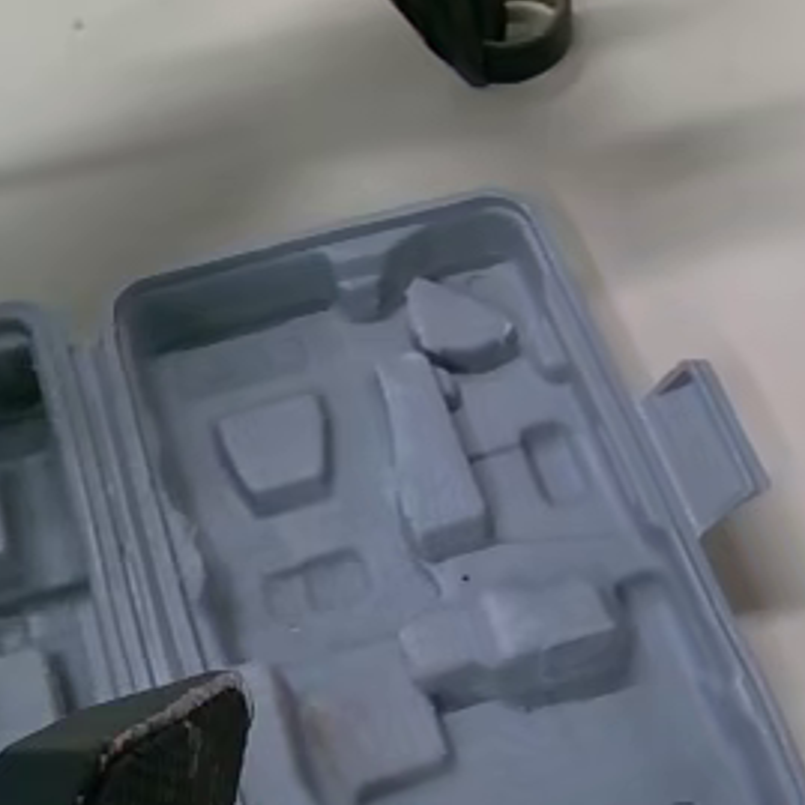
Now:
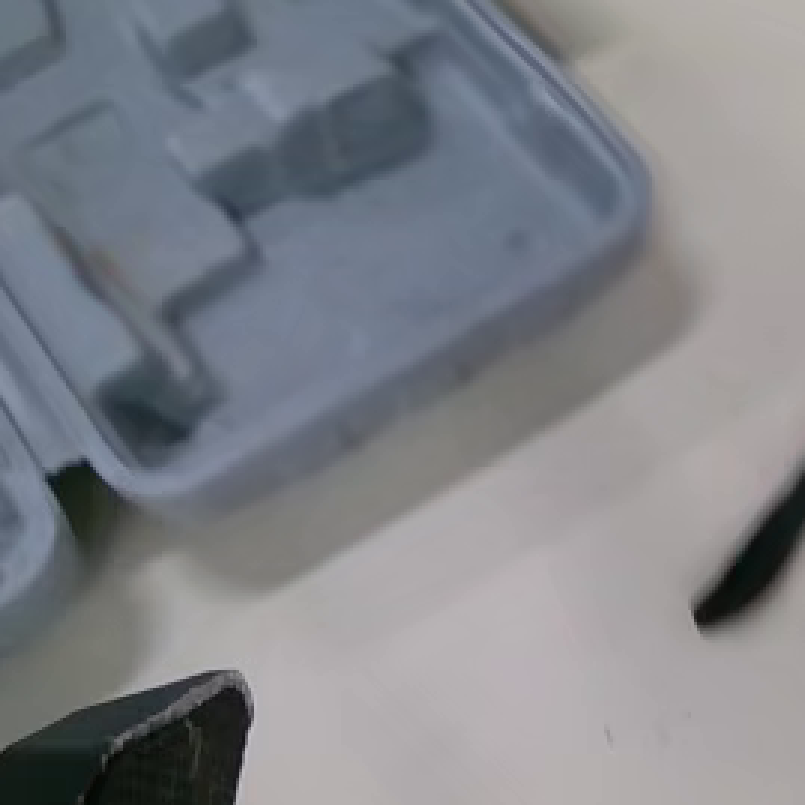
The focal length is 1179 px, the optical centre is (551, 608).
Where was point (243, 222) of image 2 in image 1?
[446, 718]
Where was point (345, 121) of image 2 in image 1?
[560, 647]
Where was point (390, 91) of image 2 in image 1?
[607, 639]
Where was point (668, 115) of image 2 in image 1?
out of view
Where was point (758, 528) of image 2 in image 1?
out of view
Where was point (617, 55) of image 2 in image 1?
out of view
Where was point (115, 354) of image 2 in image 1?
out of view
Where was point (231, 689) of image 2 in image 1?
on the gripper
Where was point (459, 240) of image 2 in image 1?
[634, 791]
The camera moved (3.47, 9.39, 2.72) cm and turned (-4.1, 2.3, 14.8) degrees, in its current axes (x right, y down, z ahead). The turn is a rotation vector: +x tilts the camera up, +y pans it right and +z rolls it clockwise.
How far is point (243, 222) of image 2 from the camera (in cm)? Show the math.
Same point in image 1: (446, 718)
Lens distortion: small
Without the rotation = (446, 718) rotated by (4.1, -2.3, -14.8) degrees = (420, 664)
Shift in y = 664 - 222 = 442 px
Pixels from centre = 664 - 608 = 56 px
Depth = (focal length × move down - pixels from centre × move ahead) / shift = (1179 × 9.39 - 56 × 2.72) / 442 = (11070.81 - 152.32) / 442 = 10918.49 / 442 = 24.7 cm
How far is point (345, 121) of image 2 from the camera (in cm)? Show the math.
Same point in image 1: (560, 647)
Lens distortion: small
Without the rotation = (560, 647) rotated by (4.1, -2.3, -14.8) degrees = (512, 566)
Shift in y = 566 - 121 = 445 px
Pixels from centre = 566 - 608 = -42 px
Depth = (focal length × move down - pixels from centre × move ahead) / shift = (1179 × 9.39 - (-42) × 2.72) / 445 = (11070.81 - (-114.24)) / 445 = 11185.05 / 445 = 25.1 cm
